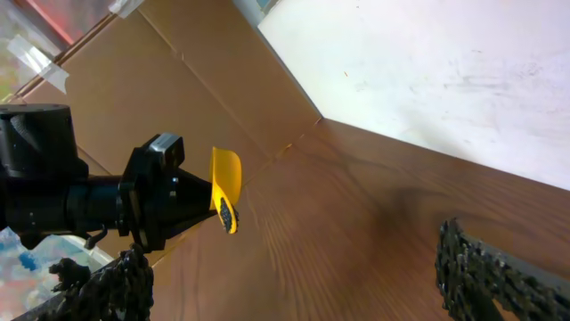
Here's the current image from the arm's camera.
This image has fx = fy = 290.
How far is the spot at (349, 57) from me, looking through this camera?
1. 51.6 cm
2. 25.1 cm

1.

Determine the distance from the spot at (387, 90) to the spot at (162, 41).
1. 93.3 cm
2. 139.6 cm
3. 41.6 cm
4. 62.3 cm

4.

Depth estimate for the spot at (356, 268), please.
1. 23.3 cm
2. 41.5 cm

2.

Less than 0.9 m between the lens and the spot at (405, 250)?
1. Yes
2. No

1.

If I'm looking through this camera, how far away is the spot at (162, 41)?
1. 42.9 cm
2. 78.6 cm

2.

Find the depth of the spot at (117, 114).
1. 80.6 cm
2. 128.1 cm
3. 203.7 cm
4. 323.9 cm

1.

